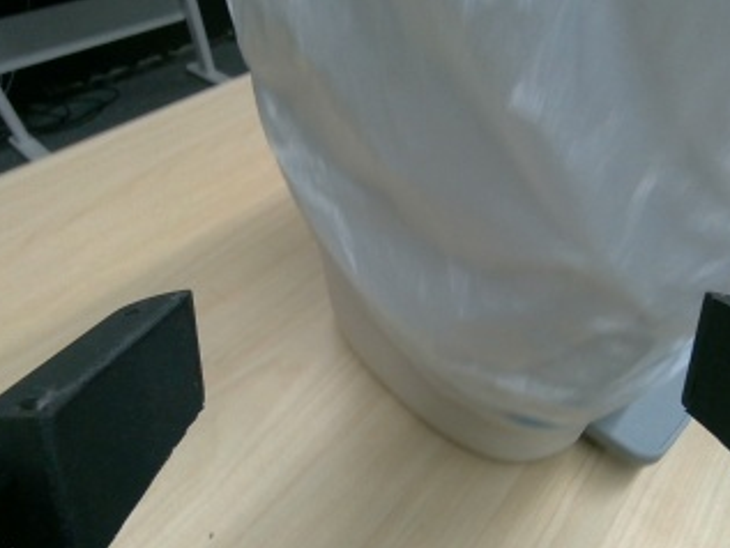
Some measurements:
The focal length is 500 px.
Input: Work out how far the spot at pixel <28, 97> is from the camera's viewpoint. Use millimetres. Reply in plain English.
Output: The distance from the camera to the spot at pixel <28, 97> is 2185 millimeters.
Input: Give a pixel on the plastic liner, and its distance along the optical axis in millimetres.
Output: <553, 171>, 97 millimeters
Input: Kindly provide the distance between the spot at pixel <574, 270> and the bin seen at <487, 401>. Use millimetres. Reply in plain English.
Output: The bin seen at <487, 401> lies at a distance from the spot at pixel <574, 270> of about 71 millimeters.
